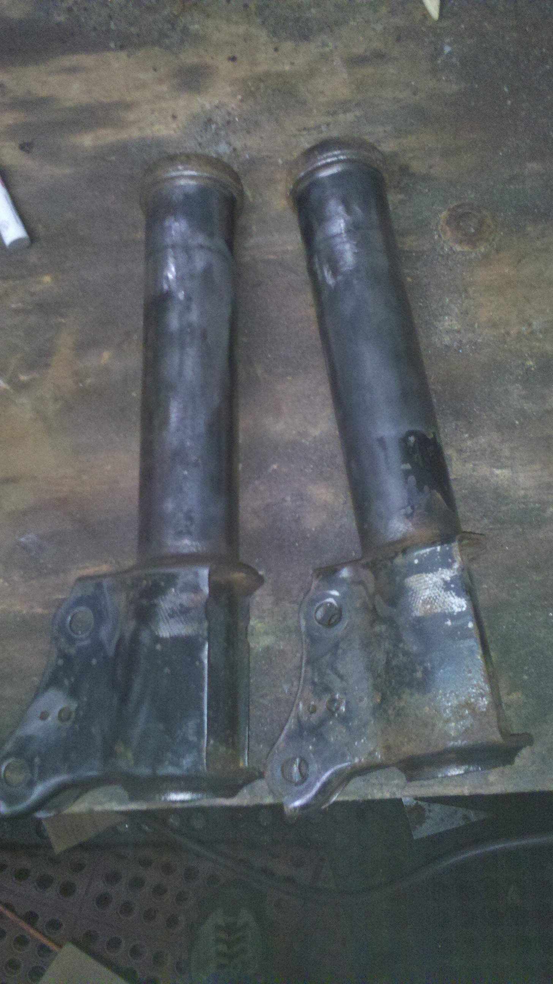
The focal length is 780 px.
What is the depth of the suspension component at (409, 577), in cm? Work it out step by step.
Opposite edges: (308, 151), (469, 772)
Real size ≈ 34.2 cm
Size in pixels = √((469 - 308)² + (772 - 151)²) = 642 px
Depth = focal length × real size / size in pixels = 780 × 34.2 / 642 = 41.6 cm
